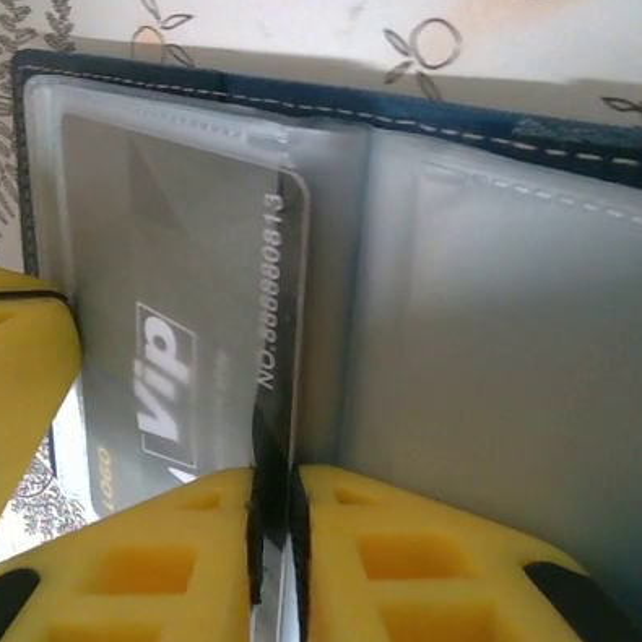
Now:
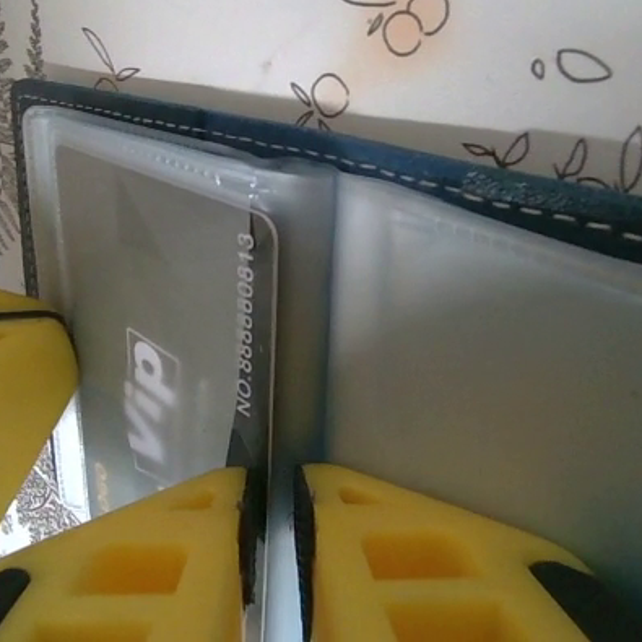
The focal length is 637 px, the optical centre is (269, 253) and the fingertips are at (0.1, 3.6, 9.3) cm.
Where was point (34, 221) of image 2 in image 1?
[35, 195]
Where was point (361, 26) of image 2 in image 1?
out of view
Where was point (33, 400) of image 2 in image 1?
[39, 384]
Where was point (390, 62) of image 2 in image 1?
[517, 5]
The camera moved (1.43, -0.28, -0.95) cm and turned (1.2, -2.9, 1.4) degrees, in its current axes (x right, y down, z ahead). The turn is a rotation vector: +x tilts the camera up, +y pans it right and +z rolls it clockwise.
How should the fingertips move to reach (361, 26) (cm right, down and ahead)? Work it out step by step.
In image 1: out of view, so can't triangulate
Depth ≈ 7.6 cm
Right of the camera = (x − centre x) × depth ÷ focal length = (361 − 269) × 7.6 ÷ 637 = 1.1 cm
Down from the camera = (y − centre y) × depth ÷ focal length = (26 − 253) × 7.6 ÷ 637 = -2.7 cm
From the fingertips = (right, down, depth) − fingertips = (1.1, -2.7, 7.6) − (0.1, 3.6, 9.3) = (1.0, -6.3, -1.7) cm
Between the fingers? no
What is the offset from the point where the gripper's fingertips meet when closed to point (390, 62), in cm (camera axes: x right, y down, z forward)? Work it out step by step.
In image 1: (517, 5)
Lens distortion: small
Without the rotation = (517, 5) rotated by (-1.2, 2.9, -1.4) degrees = (547, 9)
Disparity in x = 547 − 390 = 157 px
Pixels from centre = 547 − 269 = 278 px
Depth = (focal length × move right − pixels from centre × move ahead) ÷ disparity = (637 × 1.43 − 278 × (-0.95)) ÷ 157 = (910.91 − (-264.1)) ÷ 157 = 1175.01 ÷ 157 = 7.5 cm
Right of the camera = (x − centre x) × depth ÷ focal length = (390 − 269) × 7.5 ÷ 637 = 1.4 cm
Down from the camera = (y − centre y) × depth ÷ focal length = (62 − 253) × 7.5 ÷ 637 = -2.2 cm
From the fingertips = (right, down, depth) − fingertips = (1.4, -2.2, 7.5) − (0.1, 3.6, 9.3) = (1.3, -5.8, -1.8) cm
Between the fingers? no
